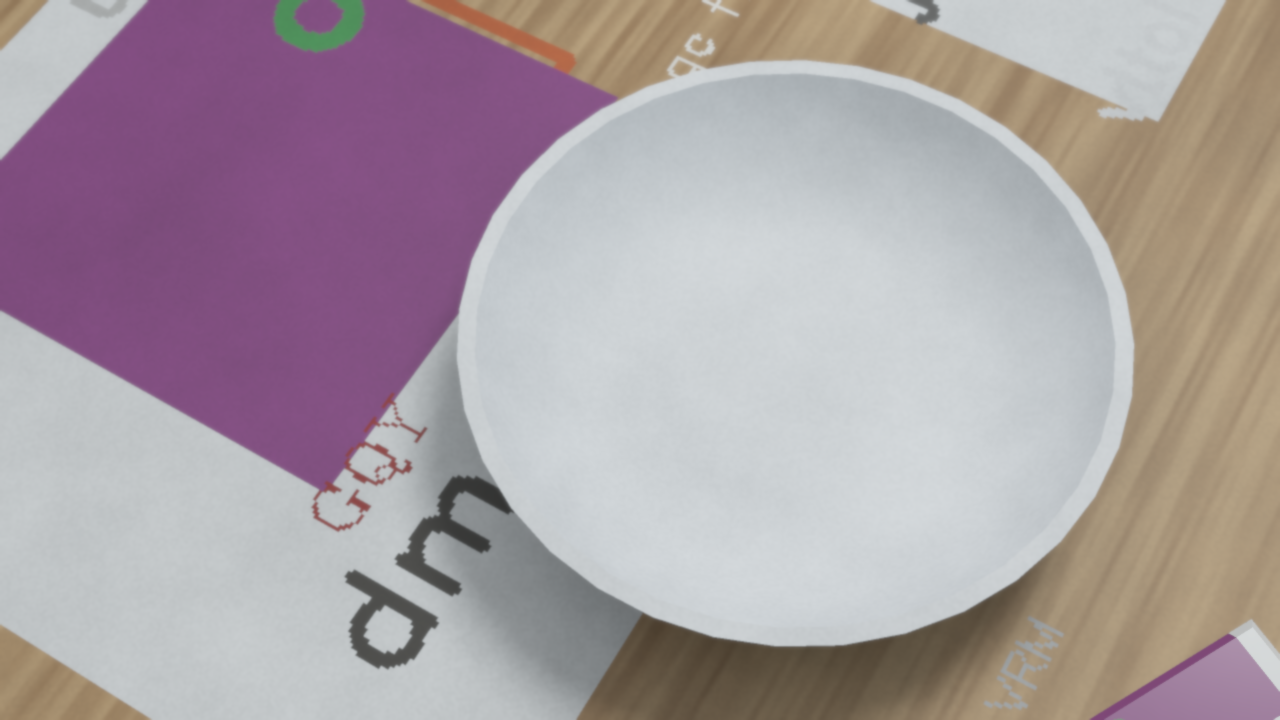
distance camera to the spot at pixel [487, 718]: 284 mm.
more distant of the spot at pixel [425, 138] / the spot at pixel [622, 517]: The spot at pixel [425, 138].
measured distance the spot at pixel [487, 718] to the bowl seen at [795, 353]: 84 mm.
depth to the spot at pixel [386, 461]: 307 mm.
